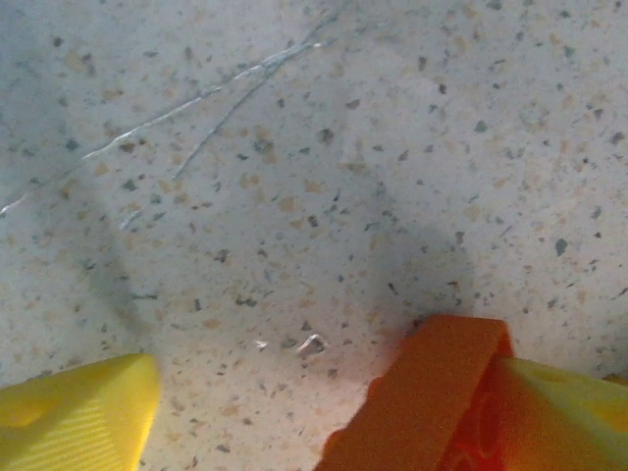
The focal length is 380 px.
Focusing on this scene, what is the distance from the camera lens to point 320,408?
4.08 inches

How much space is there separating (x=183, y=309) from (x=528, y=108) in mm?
95

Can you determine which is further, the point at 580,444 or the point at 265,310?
the point at 265,310

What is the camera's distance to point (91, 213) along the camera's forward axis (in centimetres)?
8.5

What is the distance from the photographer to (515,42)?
84 mm

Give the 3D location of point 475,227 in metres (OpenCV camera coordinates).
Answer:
(0.040, -0.002, 0.094)

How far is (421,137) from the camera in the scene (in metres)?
0.09

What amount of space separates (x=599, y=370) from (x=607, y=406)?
0.05 metres

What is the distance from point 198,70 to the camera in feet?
0.26

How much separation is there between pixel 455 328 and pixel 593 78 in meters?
0.07

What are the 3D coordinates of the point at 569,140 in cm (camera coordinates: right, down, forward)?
(6.1, -2.3, 9.0)

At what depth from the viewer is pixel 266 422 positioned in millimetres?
103

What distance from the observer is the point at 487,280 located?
9.8cm

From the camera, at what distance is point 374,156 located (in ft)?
0.29

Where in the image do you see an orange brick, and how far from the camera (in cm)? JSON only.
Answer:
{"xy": [432, 392], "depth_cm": 7.6}

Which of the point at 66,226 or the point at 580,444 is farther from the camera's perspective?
the point at 66,226

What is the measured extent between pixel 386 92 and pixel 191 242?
0.06 meters
